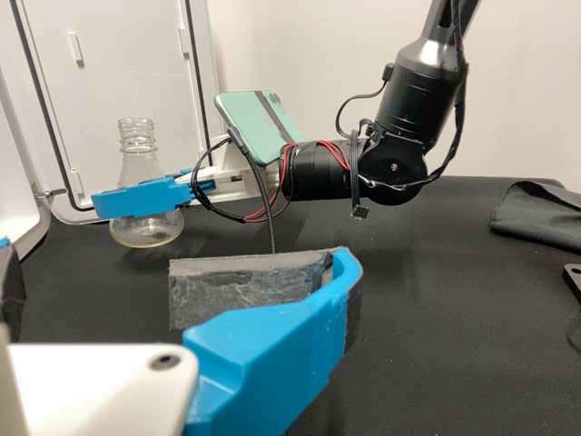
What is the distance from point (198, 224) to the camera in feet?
1.912

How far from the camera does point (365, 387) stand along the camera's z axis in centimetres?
31.4

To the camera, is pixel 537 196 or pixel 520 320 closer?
pixel 520 320

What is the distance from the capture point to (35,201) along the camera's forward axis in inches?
21.70

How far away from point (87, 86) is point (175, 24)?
14.3cm

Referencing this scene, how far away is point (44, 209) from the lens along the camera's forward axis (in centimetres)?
56.7

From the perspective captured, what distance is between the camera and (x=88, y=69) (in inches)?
20.85

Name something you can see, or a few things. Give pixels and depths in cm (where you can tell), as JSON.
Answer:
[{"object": "door", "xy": [119, 82], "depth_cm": 55.1}, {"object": "flask", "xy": [137, 146]}, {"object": "folded black cloth", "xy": [540, 213], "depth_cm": 55.8}]

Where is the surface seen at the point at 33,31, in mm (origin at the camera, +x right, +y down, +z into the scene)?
(-304, -224, 491)

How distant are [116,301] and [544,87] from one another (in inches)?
26.03

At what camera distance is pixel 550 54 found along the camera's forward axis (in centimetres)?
60.1

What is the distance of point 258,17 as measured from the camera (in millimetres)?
653

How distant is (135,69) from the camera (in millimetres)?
554

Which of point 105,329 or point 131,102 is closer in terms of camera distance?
point 105,329

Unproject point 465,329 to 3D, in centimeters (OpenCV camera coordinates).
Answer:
(15.9, 9.9, 36.9)

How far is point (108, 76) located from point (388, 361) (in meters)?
0.488

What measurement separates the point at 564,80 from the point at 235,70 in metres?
0.508

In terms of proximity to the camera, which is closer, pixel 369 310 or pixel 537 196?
pixel 369 310
